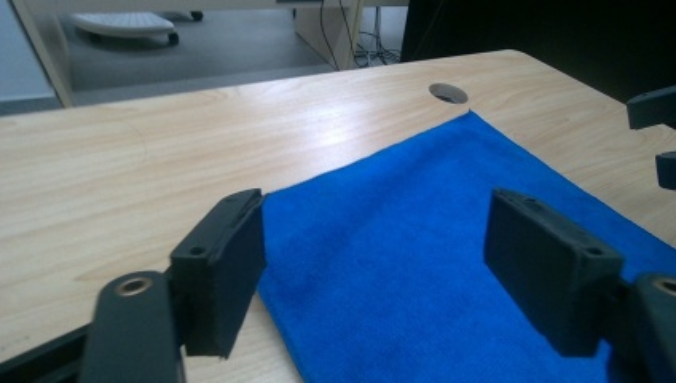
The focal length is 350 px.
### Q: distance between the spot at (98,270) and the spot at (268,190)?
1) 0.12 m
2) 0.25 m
1

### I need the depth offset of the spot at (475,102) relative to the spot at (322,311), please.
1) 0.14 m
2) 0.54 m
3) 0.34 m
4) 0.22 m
4

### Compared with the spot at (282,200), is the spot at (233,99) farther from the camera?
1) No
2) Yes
2

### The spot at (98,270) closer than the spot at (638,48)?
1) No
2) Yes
2

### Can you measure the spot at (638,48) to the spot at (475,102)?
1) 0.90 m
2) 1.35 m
1

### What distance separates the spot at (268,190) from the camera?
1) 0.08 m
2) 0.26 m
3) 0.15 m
2

